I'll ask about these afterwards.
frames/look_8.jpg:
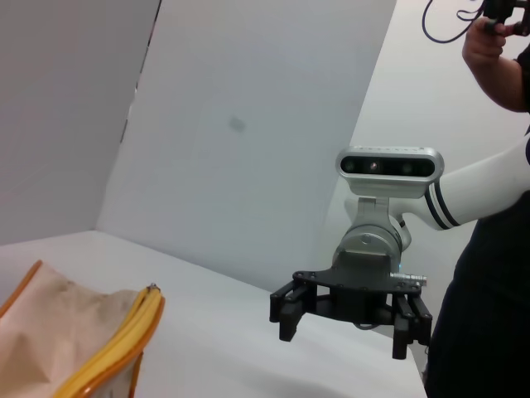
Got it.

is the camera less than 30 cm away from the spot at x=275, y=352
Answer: no
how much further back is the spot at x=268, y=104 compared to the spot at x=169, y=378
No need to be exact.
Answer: 42 cm
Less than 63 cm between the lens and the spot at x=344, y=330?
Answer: no
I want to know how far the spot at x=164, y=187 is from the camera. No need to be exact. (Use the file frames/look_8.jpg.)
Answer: 93 cm
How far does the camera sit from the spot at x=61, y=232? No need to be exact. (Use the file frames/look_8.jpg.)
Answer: 84 cm
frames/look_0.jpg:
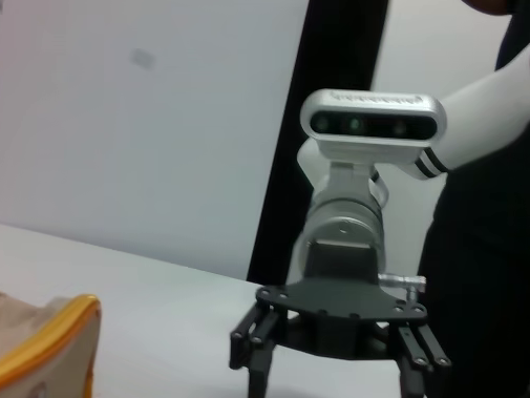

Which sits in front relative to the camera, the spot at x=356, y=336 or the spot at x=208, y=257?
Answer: the spot at x=356, y=336
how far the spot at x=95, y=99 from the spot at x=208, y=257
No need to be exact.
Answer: 27 cm
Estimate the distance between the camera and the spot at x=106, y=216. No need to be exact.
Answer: 88 cm
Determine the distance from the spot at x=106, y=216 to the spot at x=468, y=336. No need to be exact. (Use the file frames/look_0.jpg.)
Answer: 50 cm
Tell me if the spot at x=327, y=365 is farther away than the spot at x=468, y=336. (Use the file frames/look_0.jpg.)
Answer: no
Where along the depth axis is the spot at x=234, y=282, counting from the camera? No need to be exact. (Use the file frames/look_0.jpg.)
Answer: 85 cm
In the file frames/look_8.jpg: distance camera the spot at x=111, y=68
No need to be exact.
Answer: 84 cm
